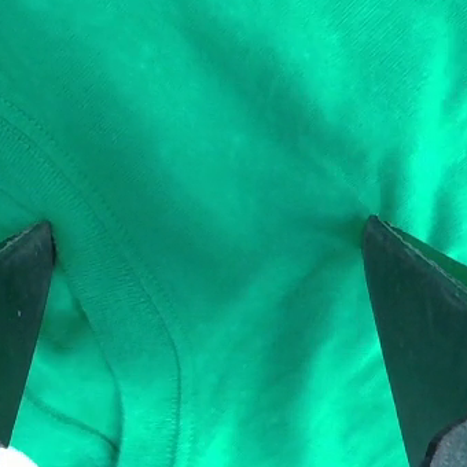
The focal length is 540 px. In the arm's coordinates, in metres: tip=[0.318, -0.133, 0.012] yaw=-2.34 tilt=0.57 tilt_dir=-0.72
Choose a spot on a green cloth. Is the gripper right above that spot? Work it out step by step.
Green cloth: pixel (199, 52)
Where the gripper would land: (206, 235)
Error right in the picture ≈ -0.001 m
Error up in the picture ≈ 0.050 m
Picture right, in the arm's axes = (cos(yaw), sin(yaw)) = (cos(-2.34), sin(-2.34)) = (-0.696, -0.718)
Picture up, in the arm's axes = (-sin(yaw), cos(yaw)) = (0.718, -0.696)
Move = error right × picture right + error up × picture up = -0.001 × (-0.696, -0.718) + 0.050 × (0.718, -0.696) = (0.037, -0.034) m
Target = tip + move = (0.318, -0.133) + (0.037, -0.034) = (0.355, -0.167) m
Length of the move = √(0.037² + (-0.034)²) = 0.050 m
Lined up (within 0.02 m)? 0.050 ≥ 0.02, so no
